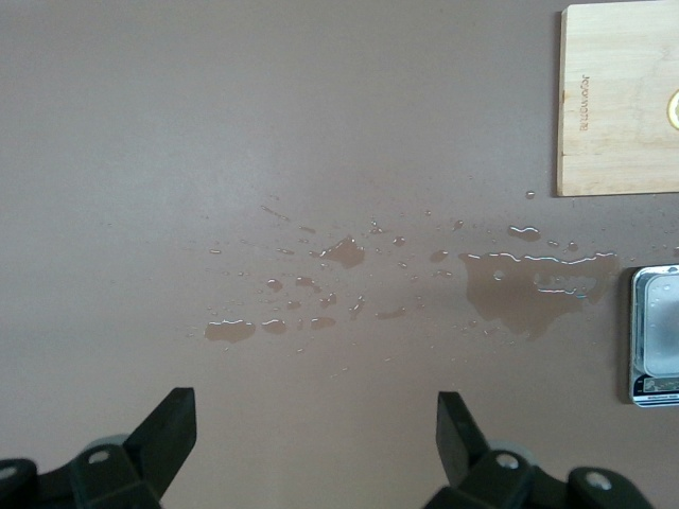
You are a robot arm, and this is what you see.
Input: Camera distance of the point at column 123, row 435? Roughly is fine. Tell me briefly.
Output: Its depth is about 62 centimeters.
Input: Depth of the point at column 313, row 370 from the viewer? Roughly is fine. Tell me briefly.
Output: 60 centimeters.
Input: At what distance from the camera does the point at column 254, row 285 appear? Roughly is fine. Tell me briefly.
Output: Approximately 58 centimeters.
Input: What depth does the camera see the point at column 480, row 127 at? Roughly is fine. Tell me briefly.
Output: Maybe 55 centimeters.
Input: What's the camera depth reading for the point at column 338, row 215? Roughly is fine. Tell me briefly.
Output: Maybe 57 centimeters.
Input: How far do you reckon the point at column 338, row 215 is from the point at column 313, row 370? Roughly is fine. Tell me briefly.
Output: Around 23 centimeters.
